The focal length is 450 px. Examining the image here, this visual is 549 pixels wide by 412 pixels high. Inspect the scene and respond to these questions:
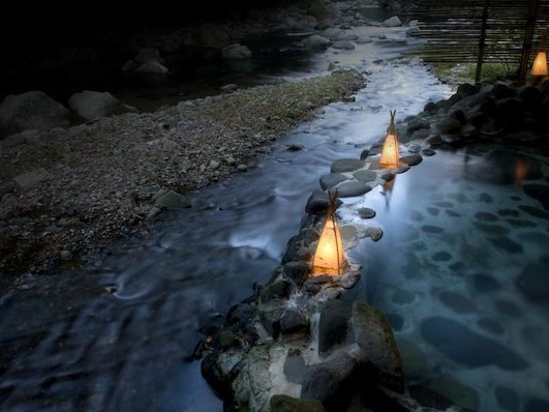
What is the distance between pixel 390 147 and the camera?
25.2 feet

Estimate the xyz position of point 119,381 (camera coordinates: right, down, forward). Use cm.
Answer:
(-150, 170, 442)

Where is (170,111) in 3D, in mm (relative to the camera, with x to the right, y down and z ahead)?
(-2784, -2526, 12150)

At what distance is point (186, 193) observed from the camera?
8.17 metres

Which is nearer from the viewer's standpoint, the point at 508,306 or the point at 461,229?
the point at 508,306

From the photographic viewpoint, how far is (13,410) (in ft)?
13.8

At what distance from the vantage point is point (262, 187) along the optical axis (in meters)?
8.48

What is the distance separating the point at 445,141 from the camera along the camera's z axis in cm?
880

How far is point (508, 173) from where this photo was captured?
24.6 ft

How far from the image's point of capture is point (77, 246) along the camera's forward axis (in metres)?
6.60

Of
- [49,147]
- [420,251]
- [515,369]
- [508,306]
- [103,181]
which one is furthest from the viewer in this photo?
[49,147]

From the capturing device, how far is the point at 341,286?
4.97m

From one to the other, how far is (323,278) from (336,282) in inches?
6.0

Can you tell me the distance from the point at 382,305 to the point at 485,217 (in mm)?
2497

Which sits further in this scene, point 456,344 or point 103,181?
point 103,181

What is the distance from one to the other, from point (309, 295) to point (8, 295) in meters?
3.81

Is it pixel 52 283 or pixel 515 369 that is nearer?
pixel 515 369

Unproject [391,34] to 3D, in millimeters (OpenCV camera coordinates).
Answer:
(6578, -9627, 25330)

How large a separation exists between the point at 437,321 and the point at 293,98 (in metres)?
9.55

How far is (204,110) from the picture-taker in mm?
12028

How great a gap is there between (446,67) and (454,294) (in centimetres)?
1260

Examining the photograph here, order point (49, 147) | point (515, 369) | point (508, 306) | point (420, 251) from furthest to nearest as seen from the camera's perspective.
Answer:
point (49, 147) > point (420, 251) > point (508, 306) > point (515, 369)

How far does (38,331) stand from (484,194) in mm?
6313
